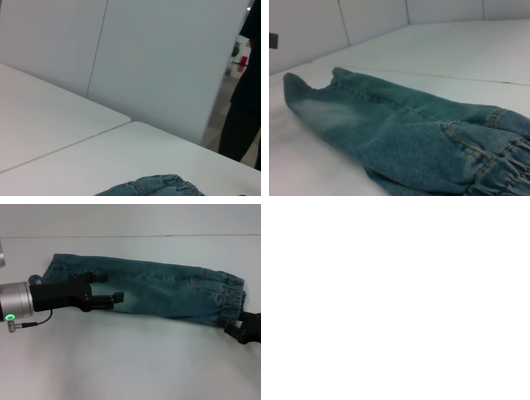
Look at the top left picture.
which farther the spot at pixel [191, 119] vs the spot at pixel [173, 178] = spot at pixel [191, 119]
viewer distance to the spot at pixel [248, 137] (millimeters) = 1499
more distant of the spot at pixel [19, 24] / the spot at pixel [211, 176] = spot at pixel [19, 24]
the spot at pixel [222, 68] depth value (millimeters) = 826
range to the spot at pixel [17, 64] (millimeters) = 1110
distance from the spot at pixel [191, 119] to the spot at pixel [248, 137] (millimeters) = 744
